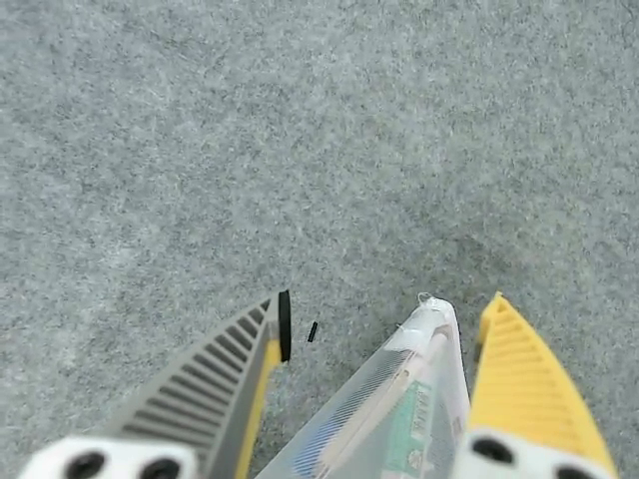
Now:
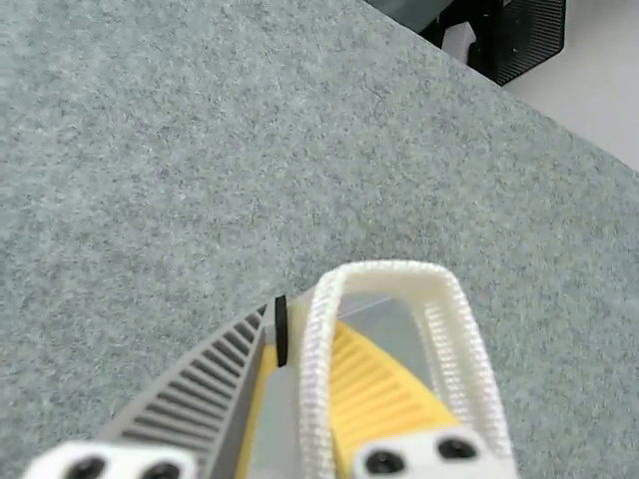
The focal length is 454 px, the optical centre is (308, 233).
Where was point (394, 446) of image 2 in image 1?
on the gripper
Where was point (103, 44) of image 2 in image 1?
out of view
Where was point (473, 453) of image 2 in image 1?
on the gripper
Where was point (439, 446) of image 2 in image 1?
on the gripper
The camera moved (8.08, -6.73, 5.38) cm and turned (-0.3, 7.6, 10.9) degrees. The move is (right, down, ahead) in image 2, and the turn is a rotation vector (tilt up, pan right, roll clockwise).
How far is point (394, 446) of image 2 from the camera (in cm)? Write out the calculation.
In image 1: it moves with the camera, so can't triangulate
Estimated depth: about 7.4 cm
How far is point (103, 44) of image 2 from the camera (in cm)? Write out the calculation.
In image 1: out of view, so can't triangulate
Estimated depth: about 23.3 cm
